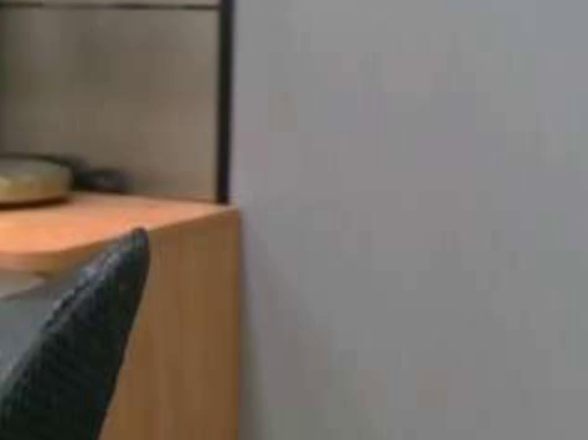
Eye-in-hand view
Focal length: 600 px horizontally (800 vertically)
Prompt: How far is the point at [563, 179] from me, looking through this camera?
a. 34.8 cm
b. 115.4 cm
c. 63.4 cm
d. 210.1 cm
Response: c

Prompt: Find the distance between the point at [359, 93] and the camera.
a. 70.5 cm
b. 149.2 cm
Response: a

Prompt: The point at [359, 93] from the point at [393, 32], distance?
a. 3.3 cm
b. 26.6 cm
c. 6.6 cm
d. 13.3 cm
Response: c

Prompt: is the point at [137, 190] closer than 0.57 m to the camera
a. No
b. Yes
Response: a

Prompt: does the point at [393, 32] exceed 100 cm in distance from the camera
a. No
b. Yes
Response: a

